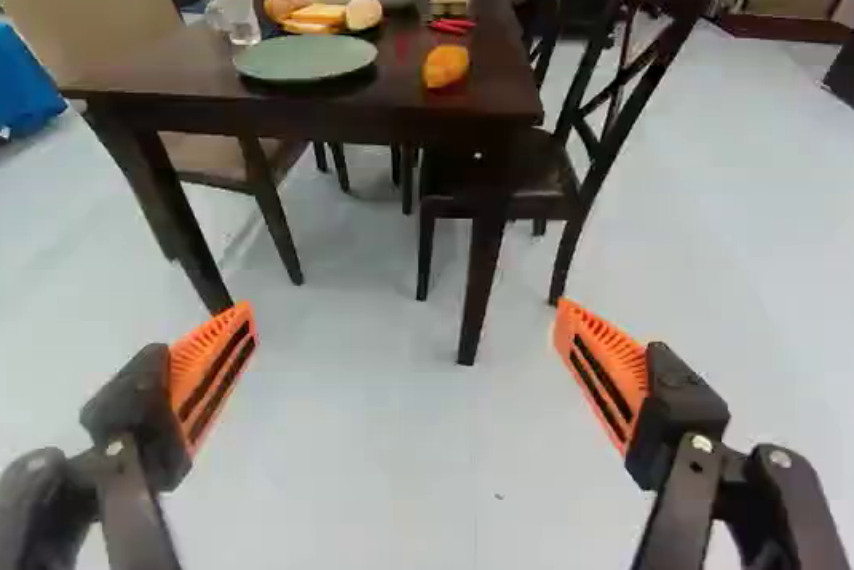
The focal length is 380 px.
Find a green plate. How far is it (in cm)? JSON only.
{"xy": [291, 58], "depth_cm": 68.5}
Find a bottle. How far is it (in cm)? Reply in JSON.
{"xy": [232, 3], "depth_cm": 69.4}
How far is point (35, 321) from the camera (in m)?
1.114
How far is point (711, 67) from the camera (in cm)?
274.2
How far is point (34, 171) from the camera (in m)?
1.737
